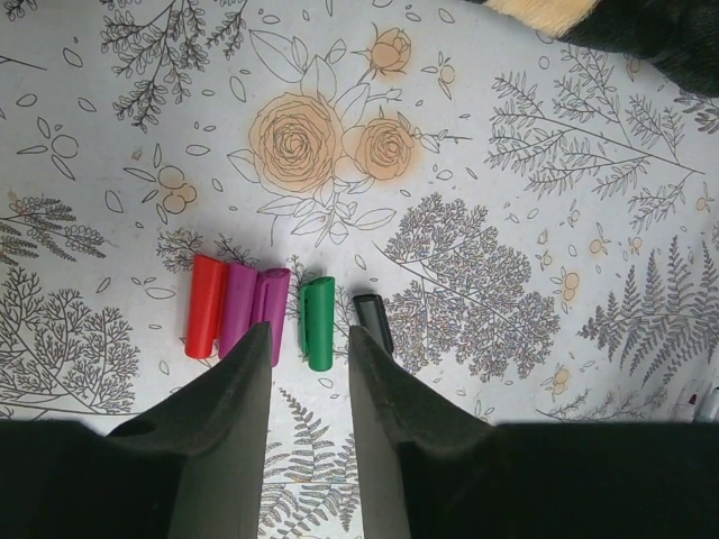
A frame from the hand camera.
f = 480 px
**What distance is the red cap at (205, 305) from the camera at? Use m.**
Approximately 0.182 meters.

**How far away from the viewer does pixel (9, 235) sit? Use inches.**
Approximately 6.2 inches.

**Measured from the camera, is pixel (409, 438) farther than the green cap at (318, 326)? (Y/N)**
N.

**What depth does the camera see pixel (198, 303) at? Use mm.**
Approximately 181 millimeters.

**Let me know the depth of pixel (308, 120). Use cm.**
Approximately 19.4 centimeters.

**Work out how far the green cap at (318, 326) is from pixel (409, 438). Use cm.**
Approximately 14.4 centimeters.

